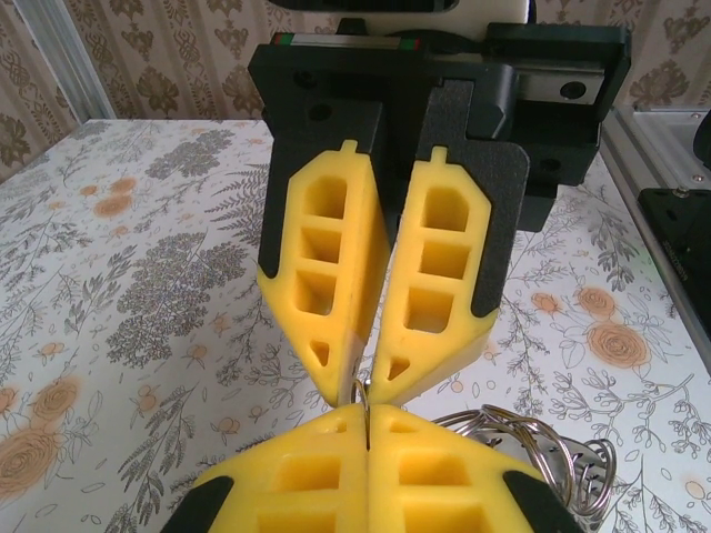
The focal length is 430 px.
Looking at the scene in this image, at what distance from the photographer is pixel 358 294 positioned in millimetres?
108

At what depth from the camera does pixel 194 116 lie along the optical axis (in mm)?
683

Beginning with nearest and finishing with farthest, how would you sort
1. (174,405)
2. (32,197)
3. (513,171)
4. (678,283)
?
1. (513,171)
2. (174,405)
3. (678,283)
4. (32,197)

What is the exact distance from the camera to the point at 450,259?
10.3 cm

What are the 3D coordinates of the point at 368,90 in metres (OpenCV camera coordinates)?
(0.002, -0.046, 0.113)

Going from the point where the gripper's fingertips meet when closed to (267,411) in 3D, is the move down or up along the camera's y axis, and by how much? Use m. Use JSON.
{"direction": "down", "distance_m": 0.060}

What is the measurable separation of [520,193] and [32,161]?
66.6 cm

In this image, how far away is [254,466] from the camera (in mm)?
66

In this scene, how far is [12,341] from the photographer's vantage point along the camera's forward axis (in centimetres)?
33.9

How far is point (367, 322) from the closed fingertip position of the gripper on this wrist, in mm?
36

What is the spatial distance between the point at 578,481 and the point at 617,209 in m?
0.294

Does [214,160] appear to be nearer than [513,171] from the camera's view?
No

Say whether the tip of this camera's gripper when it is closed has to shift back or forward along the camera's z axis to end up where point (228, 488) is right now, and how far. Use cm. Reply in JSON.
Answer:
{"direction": "back", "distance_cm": 3.3}

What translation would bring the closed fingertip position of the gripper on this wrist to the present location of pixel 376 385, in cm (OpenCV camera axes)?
(0.2, -0.7, 0.8)

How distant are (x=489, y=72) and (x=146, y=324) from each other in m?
0.327

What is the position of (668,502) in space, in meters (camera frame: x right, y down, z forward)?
(0.165, 0.126, 0.229)

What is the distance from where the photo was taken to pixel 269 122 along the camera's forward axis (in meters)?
0.135

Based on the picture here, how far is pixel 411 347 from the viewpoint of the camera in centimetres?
10.0

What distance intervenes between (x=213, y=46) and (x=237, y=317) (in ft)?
1.470

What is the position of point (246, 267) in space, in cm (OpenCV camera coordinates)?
(-10.1, 0.0, 38.7)

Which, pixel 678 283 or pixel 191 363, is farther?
pixel 678 283

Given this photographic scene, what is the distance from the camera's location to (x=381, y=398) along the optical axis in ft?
0.331

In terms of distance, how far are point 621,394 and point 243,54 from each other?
60.2 cm

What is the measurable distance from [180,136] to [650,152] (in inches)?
22.99

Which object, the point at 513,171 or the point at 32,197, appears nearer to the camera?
the point at 513,171

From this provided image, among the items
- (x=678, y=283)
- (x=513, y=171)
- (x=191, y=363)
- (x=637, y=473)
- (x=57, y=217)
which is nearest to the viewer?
(x=513, y=171)

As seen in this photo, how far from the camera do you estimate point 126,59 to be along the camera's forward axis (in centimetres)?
63.7
